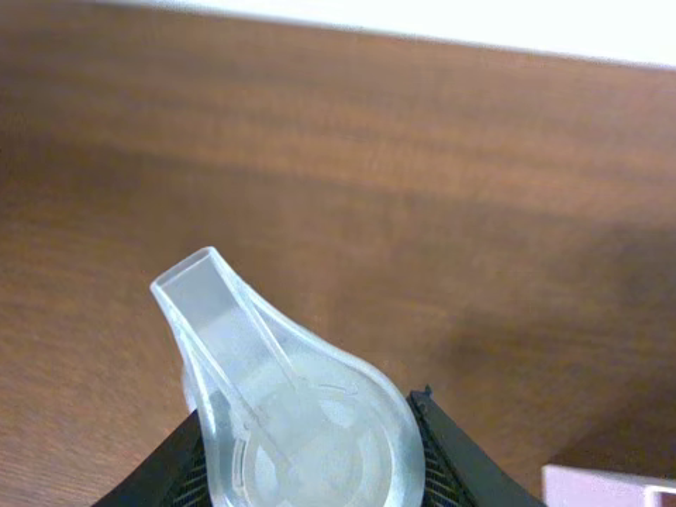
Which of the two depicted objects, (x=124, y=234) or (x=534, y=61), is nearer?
(x=124, y=234)

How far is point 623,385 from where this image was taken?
0.28 metres

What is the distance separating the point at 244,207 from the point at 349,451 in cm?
27.2

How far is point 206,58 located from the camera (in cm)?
37.8

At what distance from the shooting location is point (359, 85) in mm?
366

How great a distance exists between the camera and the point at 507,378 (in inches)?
11.19

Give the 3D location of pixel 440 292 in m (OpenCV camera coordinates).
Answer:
(0.067, 0.026, 0.304)

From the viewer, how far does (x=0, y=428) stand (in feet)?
0.90

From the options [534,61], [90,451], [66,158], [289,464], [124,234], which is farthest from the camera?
[534,61]

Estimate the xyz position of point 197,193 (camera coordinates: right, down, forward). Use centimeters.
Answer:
(-10.3, -4.4, 33.2)

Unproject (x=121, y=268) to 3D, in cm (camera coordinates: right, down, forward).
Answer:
(-15.0, 1.0, 31.1)

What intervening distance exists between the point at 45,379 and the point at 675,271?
1.371 ft

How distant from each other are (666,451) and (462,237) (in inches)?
6.75

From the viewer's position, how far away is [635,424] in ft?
0.90

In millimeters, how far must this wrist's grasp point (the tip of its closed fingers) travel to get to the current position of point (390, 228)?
235

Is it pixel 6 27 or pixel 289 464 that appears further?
pixel 6 27

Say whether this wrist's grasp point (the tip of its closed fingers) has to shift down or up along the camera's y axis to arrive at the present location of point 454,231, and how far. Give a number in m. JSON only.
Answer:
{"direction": "up", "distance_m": 0.049}

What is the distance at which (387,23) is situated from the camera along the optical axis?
38.3cm

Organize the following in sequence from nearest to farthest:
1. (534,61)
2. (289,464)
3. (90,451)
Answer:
(289,464) → (90,451) → (534,61)

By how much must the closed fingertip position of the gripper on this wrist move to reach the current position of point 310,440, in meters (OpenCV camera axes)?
(0.000, -0.004, -0.022)

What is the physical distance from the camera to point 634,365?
28.7cm

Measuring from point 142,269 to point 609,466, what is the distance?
315 mm

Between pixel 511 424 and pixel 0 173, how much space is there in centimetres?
40.3

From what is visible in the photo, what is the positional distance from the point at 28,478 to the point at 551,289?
34.5 cm

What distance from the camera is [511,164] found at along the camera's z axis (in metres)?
0.34

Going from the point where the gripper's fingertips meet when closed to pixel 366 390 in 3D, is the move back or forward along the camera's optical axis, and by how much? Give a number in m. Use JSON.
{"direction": "back", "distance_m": 0.017}

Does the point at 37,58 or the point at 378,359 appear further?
the point at 37,58
